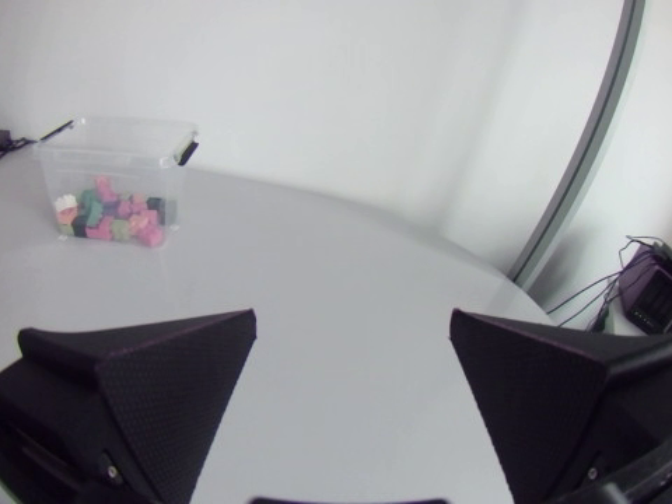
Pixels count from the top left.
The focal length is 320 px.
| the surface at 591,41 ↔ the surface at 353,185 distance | 833 mm. |
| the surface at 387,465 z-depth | 300 mm. |
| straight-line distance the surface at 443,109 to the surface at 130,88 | 812 mm. |
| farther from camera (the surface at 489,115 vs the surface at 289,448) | The surface at 489,115. |
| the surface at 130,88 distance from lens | 628 mm. |
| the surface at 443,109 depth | 689 mm. |
